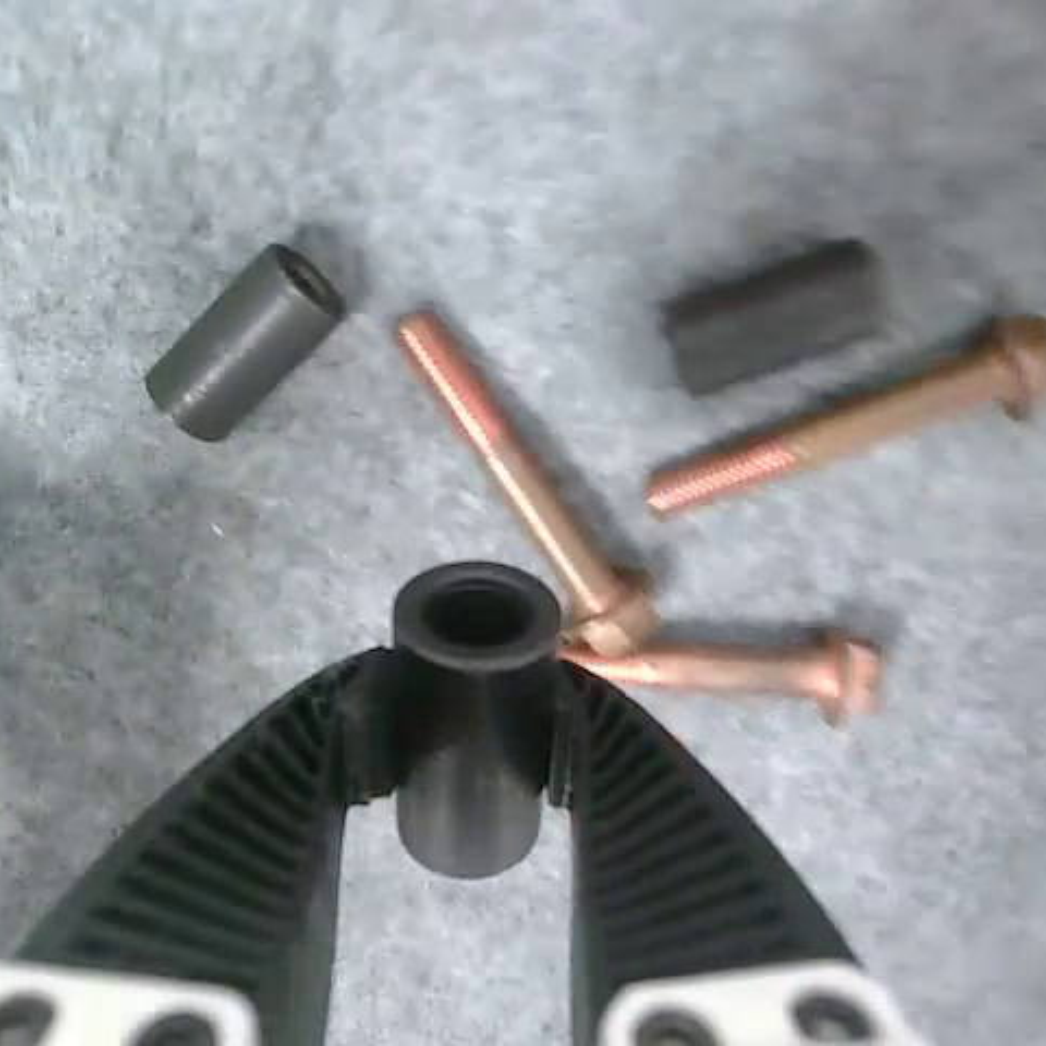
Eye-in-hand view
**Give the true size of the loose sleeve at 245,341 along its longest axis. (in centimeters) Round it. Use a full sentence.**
The maximum extent of the loose sleeve at 245,341 is roughly 4 centimeters.

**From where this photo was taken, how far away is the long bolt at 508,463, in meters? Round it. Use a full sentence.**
From the viewpoint of this photo, the long bolt at 508,463 is 0.18 meters away.

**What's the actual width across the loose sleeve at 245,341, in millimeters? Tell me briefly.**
The width of the loose sleeve at 245,341 is 17 millimeters.

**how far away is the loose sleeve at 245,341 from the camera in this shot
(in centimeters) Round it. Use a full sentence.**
Looking through the camera, the loose sleeve at 245,341 is about 17 centimeters away.

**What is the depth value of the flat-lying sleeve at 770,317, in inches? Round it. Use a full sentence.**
In camera coordinates, the flat-lying sleeve at 770,317 has a depth of 6 inches.

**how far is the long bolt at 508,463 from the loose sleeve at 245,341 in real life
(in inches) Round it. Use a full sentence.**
The straight-line distance between the loose sleeve at 245,341 and the long bolt at 508,463 is 2 inches.

